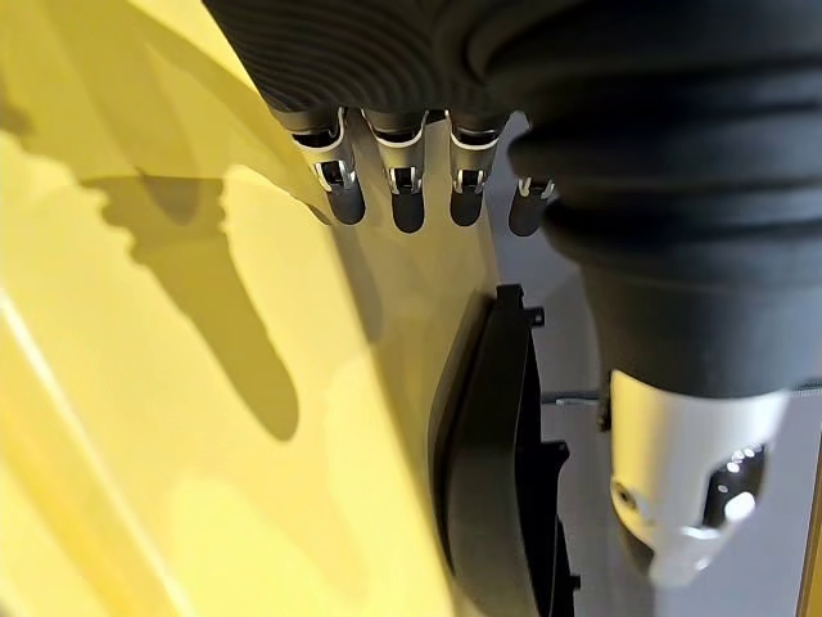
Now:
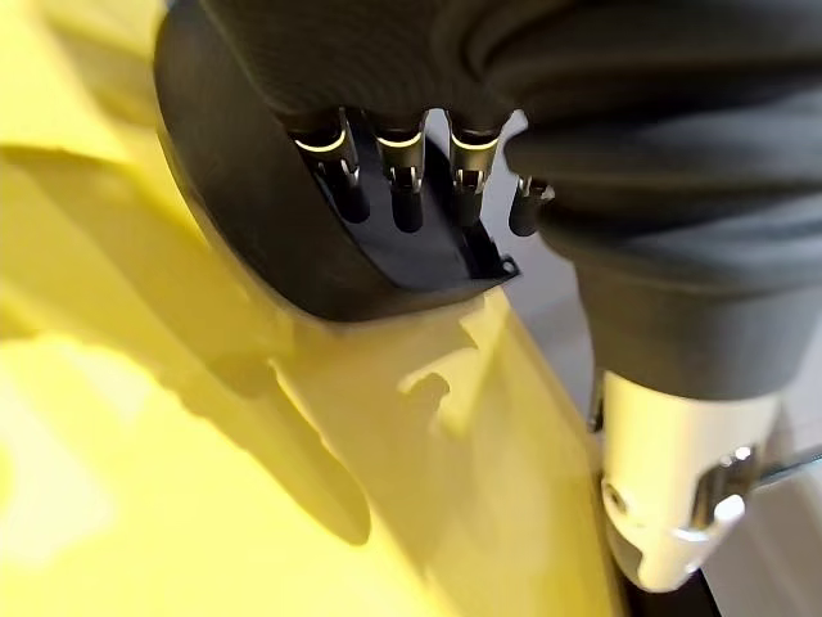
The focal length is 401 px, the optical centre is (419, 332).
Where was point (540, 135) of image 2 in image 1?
on the gripper
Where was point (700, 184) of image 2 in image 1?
on the gripper
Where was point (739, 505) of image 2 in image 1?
on the gripper
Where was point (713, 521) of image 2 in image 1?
on the gripper
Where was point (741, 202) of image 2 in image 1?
on the gripper
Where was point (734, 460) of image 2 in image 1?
on the gripper
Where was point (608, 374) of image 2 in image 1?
on the gripper
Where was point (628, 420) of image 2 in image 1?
on the gripper
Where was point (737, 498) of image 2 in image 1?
on the gripper
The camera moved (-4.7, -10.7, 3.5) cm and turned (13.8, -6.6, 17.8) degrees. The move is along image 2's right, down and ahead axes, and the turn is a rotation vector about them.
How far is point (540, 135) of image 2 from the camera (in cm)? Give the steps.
Same point in image 1: it moves with the camera, so can't triangulate
Estimated depth ≈ 5.9 cm
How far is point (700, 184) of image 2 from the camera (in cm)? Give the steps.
Same point in image 1: it moves with the camera, so can't triangulate
Estimated depth ≈ 4.7 cm
